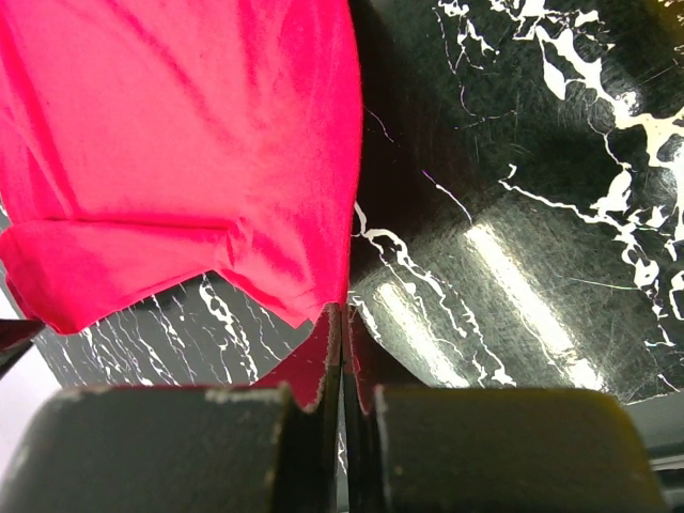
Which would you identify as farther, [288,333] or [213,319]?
[213,319]

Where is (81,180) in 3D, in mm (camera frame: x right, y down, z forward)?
(-267, -82, 419)

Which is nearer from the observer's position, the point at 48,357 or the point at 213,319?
the point at 213,319

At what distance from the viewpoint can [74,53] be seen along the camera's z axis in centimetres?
35.9

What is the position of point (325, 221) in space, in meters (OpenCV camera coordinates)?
(-0.012, -0.023, 0.250)

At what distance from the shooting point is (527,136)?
183 millimetres

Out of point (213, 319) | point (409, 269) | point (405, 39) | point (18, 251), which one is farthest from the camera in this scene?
point (18, 251)

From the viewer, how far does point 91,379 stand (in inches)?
24.22

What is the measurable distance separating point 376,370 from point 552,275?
0.141 meters

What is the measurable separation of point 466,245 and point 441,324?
0.051 m

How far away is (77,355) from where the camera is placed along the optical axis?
2.016 ft

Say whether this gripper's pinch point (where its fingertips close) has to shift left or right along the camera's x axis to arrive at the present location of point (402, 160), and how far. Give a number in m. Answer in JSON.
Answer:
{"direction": "right", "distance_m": 0.031}

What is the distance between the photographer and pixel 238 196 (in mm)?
294

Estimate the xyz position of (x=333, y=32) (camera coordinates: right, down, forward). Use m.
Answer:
(-0.006, -0.116, 0.212)

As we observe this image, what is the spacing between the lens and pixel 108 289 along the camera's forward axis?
0.430m

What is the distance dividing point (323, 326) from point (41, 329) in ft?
1.755

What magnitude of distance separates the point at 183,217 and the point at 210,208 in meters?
0.036

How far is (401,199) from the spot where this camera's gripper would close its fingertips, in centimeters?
10.0

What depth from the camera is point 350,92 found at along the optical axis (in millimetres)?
216

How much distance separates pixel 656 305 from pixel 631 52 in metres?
0.102

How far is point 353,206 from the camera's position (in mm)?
235

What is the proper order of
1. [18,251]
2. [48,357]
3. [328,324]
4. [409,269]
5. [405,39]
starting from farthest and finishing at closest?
[48,357]
[18,251]
[409,269]
[405,39]
[328,324]

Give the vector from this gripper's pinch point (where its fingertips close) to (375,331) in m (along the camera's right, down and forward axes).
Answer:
(0.021, 0.026, 0.120)

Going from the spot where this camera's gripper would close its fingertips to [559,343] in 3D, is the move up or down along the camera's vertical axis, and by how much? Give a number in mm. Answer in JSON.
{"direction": "down", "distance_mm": 21}

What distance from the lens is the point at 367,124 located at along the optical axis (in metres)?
0.225

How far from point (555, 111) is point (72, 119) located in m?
0.420

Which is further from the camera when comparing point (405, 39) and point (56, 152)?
point (56, 152)
